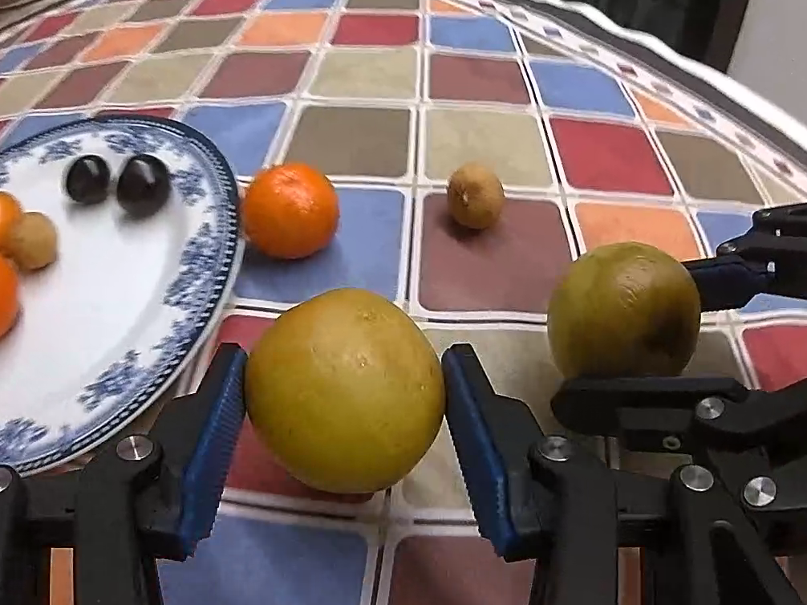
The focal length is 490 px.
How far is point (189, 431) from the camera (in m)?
0.08
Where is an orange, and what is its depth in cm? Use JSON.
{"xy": [290, 211], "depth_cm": 18.8}
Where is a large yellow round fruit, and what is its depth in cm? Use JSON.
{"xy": [346, 391], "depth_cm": 10.0}
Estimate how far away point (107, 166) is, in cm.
23.4
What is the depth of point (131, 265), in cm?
20.6
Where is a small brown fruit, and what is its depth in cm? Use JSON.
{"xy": [476, 196], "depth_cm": 20.1}
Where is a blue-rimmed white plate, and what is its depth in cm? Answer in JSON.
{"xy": [94, 327], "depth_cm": 18.3}
